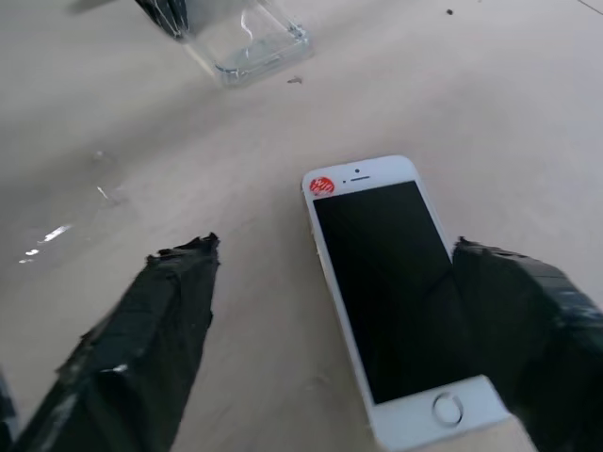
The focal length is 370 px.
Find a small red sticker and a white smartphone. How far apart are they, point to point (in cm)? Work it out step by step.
Small red sticker: pixel (321, 185), depth: about 17.1 cm
White smartphone: pixel (419, 399), depth: about 12.3 cm
Difference across the image: about 8.2 cm
Depth difference = 17.1 - 12.3 = 4.8 cm
Straight-line distance = sqrt(difference across the image^2 + depth difference^2) = sqrt(8.2^2 + 4.8^2) = 9.5 cm
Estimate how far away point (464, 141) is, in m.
0.189
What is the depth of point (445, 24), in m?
0.235
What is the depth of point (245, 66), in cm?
21.7
